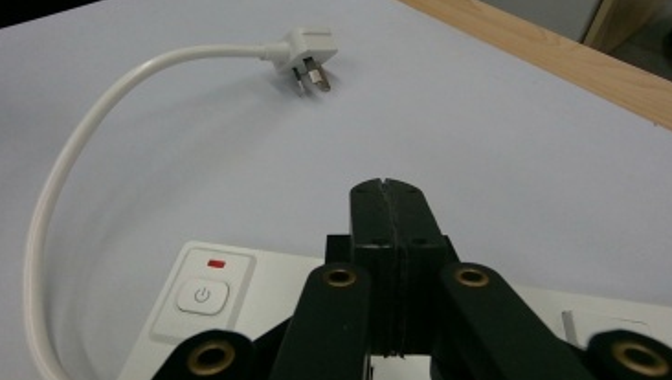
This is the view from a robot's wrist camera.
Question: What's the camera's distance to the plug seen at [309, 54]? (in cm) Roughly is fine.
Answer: 25 centimeters

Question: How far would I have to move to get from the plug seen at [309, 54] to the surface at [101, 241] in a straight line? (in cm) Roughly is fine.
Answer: 16 centimeters

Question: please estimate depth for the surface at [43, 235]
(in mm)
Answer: 173 millimeters

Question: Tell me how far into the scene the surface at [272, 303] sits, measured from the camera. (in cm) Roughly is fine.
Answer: 15 centimeters

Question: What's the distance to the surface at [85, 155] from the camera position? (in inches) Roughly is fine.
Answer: 9 inches

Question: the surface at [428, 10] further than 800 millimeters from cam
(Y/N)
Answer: N

